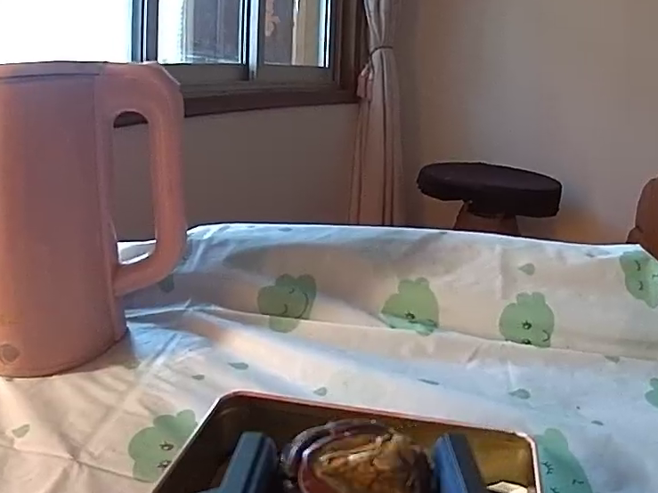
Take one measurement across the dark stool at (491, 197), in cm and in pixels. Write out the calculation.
Actual span ≈ 55.5 cm
Opposite edges: (419, 190), (558, 205)
Span in the image = √((558 − 419)² + (205 − 190)²) = 140 px
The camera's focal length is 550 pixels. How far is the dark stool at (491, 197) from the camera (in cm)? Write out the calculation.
Distance = focal length × actual span ÷ span in the image = 550 × 55.5 ÷ 140 = 218.0 cm
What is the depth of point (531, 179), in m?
2.099
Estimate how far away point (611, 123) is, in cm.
217.2
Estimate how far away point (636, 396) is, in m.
0.350
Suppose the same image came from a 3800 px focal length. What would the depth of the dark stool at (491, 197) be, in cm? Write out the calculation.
Distance = focal length × actual span ÷ span in the image = 3800 × 55.5 ÷ 140 = 1506.4 cm
